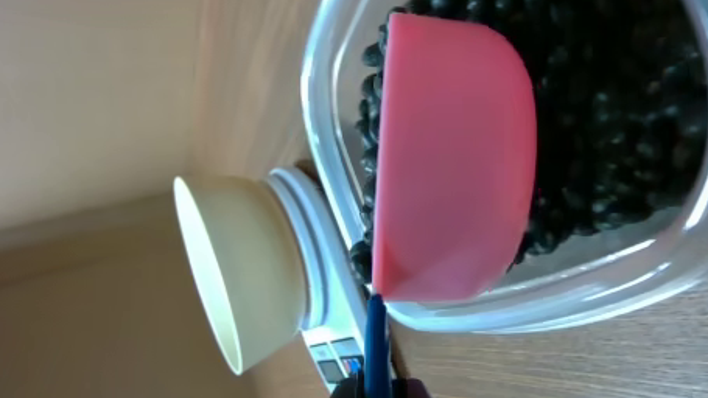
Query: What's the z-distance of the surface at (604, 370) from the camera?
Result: 0.198 m from the camera.
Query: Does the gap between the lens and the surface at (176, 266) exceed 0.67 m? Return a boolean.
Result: True
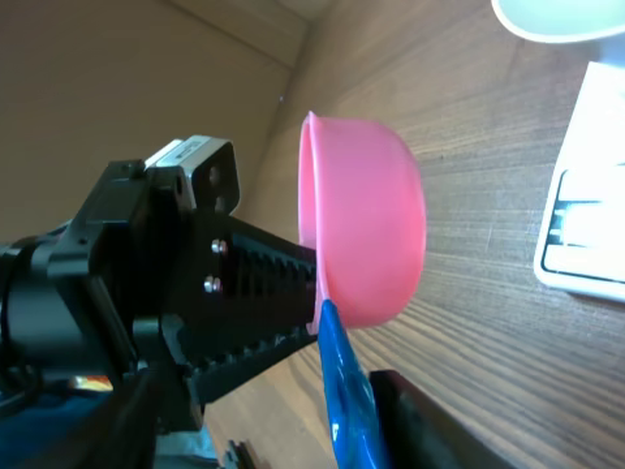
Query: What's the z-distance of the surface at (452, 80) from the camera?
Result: 0.385 m from the camera.
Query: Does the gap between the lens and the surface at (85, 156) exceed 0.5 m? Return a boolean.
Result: True
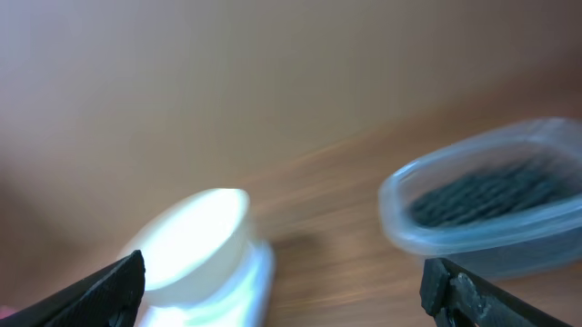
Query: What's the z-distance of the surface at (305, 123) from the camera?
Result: 0.620 m from the camera.
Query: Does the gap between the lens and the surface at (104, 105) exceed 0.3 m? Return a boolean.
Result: True
